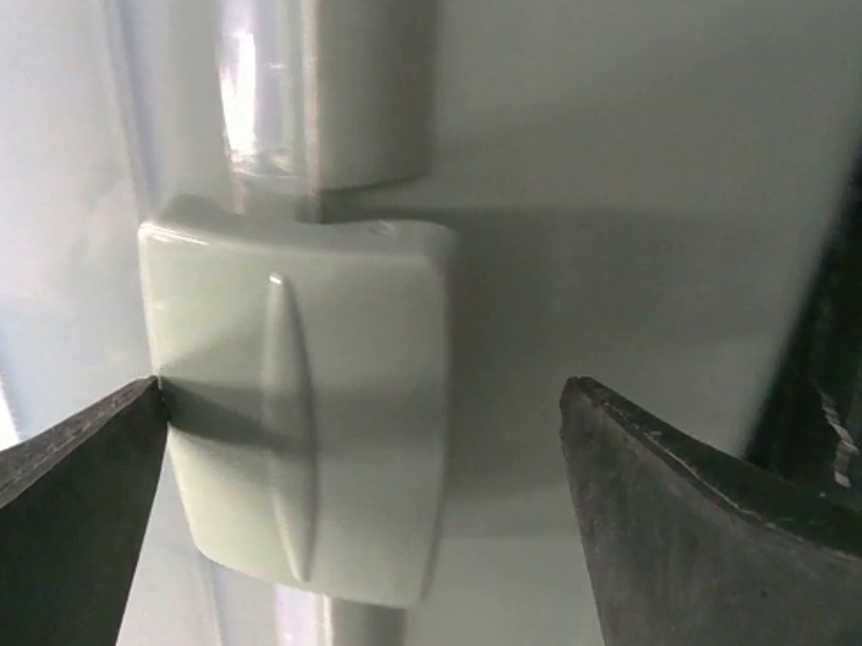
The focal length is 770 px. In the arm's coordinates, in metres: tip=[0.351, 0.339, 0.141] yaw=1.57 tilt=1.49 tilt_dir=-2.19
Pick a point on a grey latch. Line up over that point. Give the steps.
Grey latch: pixel (299, 310)
Spot straight below the gripper: (330, 383)
Gap right in the image ≈ 0.011 m (measured parallel to the ground, though from here the point appears left of the landing spot)
Gap up in the image ≈ 0.018 m
Image right, in the arm's axes = (cos(yaw), sin(yaw)) = (cos(1.57), sin(1.57)) = (0.001, 1.000)
Image up, in the arm's axes = (-sin(yaw), cos(yaw)) = (-1.000, 0.001)
Move = gap right × image right + gap up × image up = 0.011 × (0.001, 1.000) + 0.018 × (-1.000, 0.001) = (-0.018, 0.011) m
New position = tip + move = (0.351, 0.339) + (-0.018, 0.011) = (0.333, 0.350) m
Length of the move = √((-0.018)² + 0.011²) = 0.021 m
Lined up before moving (within 0.02 m)? 0.021 ≥ 0.02, so no
